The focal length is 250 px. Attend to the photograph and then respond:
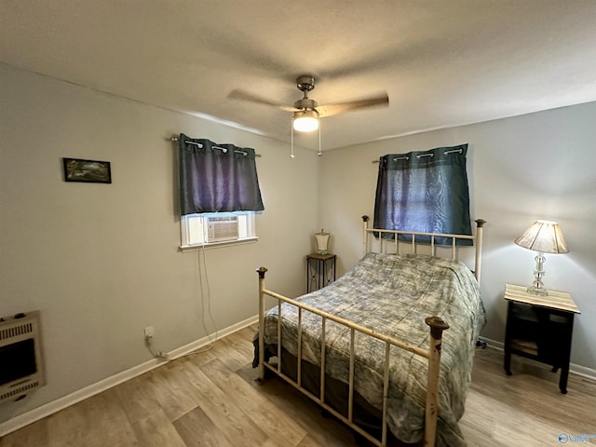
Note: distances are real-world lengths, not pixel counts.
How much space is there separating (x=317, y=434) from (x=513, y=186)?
282 centimetres

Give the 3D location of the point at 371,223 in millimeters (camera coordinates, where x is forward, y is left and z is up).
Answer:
(3428, -1021, -7)

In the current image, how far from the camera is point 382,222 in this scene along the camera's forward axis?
326 cm

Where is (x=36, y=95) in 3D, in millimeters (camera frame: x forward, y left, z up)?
(1658, 1765, 865)

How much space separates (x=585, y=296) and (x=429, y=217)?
143 centimetres

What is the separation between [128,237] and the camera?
6.89 feet

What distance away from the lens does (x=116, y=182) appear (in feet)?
6.62

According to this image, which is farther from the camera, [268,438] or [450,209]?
[450,209]

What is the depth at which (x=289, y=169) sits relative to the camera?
3.49 metres

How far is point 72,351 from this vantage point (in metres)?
1.85

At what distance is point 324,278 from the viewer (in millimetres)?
3963

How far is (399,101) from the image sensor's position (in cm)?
210

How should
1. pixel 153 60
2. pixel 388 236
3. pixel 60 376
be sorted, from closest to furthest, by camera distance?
pixel 153 60, pixel 60 376, pixel 388 236

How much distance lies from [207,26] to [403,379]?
2.07 meters

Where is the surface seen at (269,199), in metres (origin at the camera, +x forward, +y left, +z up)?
(3.25, 0.38, 0.31)

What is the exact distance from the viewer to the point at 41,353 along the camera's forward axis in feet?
5.59

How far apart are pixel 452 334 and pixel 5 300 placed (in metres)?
2.95

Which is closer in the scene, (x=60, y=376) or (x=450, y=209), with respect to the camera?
(x=60, y=376)

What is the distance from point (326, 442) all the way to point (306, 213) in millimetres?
2747

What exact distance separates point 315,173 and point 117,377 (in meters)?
3.34

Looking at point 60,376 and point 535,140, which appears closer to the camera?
point 60,376

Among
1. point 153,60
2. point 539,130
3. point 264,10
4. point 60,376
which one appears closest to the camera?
point 264,10

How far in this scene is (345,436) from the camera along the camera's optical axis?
159cm
